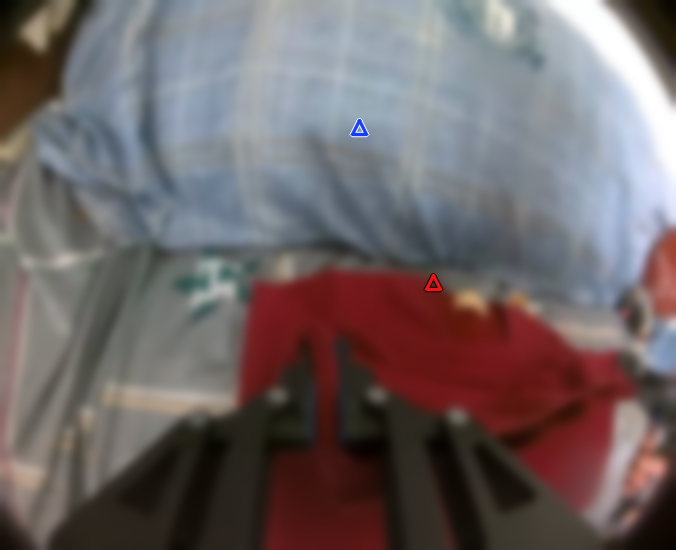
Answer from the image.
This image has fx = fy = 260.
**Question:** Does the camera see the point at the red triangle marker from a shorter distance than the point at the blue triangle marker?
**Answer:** nope

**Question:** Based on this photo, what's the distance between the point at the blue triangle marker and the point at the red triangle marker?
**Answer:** about 16.4 cm

